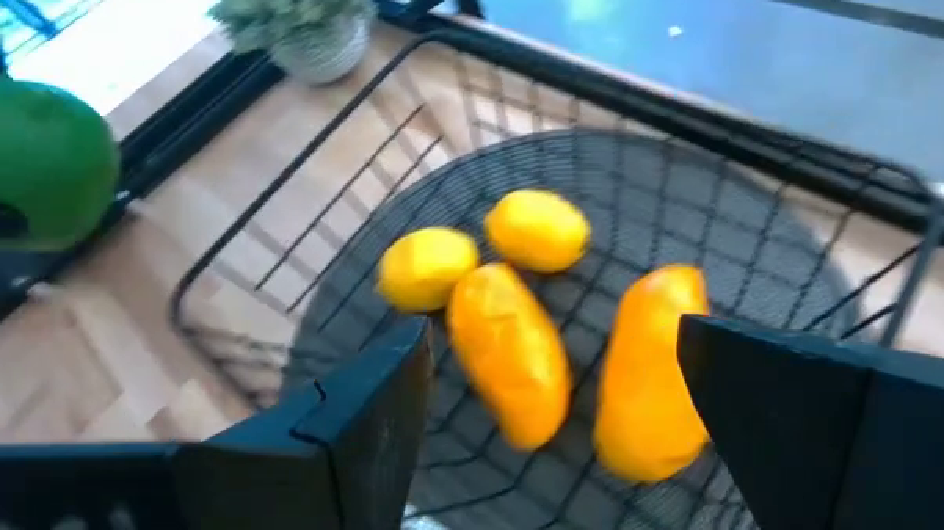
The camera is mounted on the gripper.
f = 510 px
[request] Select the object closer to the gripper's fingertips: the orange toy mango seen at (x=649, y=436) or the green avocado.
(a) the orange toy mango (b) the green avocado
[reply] a
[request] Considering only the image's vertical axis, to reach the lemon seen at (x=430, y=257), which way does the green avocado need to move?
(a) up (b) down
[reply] b
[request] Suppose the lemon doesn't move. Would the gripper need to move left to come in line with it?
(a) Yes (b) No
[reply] a
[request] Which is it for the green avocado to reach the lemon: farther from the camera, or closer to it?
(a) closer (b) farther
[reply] b
